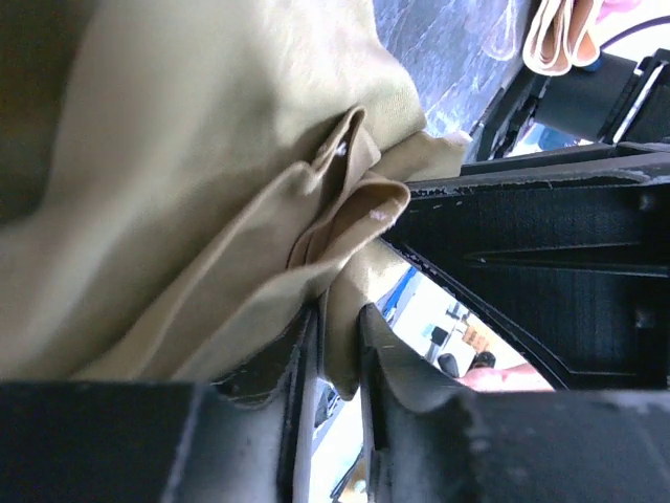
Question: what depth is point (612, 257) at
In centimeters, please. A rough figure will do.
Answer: Around 10 centimeters.

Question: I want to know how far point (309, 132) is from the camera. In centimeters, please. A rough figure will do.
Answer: Around 9 centimeters.

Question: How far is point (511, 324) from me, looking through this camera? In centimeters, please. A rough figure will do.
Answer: Around 12 centimeters.

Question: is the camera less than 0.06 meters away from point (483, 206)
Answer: Nope.

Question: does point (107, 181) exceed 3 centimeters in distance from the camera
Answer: Yep.

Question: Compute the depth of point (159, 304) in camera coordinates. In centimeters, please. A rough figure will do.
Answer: Around 7 centimeters.

